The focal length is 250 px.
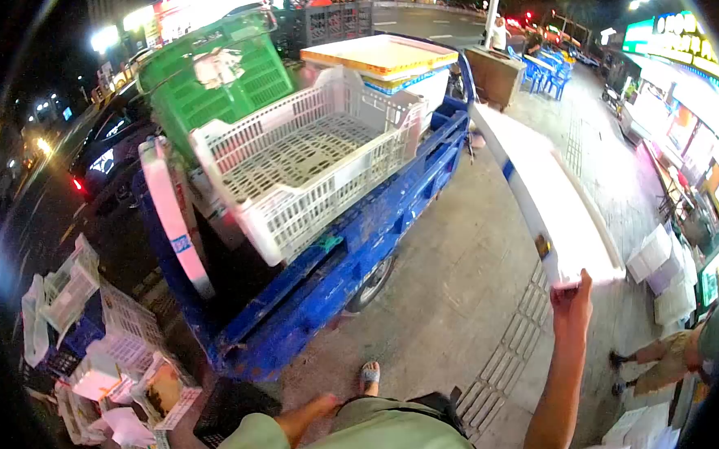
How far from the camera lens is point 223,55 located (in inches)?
21.14

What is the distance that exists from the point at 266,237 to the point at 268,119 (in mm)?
408

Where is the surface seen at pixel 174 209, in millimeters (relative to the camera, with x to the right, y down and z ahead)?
(-573, -41, 620)

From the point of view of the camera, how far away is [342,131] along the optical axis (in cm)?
80.3

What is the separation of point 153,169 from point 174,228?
0.664 ft

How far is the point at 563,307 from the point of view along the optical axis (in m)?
0.347

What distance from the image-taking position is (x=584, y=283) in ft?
1.057

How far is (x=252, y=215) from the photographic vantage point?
0.404 meters

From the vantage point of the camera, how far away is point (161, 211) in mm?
594

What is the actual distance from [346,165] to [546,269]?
45.9 cm

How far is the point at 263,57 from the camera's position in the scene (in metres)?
0.621

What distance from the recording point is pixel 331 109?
2.752 feet

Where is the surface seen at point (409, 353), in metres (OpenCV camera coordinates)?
(0.307, 0.815, 1.400)

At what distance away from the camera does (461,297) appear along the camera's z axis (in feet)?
5.452

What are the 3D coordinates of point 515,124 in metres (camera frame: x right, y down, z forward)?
(0.549, -0.353, 0.709)

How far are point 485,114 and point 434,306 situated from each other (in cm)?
135.8
